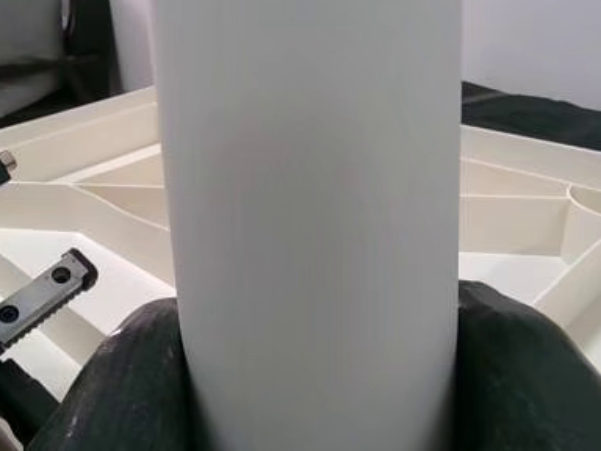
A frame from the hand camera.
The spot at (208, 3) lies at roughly 63 mm from the camera.
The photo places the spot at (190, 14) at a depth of 64 mm.
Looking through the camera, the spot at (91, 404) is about 63 mm away.
